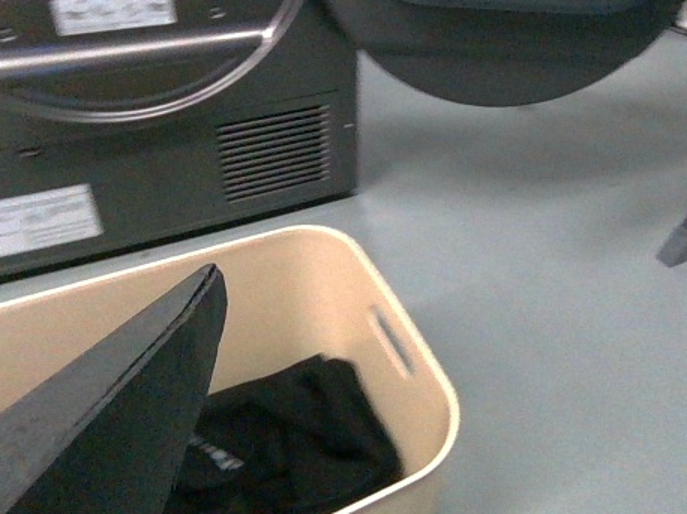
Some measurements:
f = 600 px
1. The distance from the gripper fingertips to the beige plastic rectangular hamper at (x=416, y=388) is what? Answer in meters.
0.394
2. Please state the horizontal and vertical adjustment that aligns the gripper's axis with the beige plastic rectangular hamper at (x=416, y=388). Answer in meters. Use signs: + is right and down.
[-0.004, 0.309]
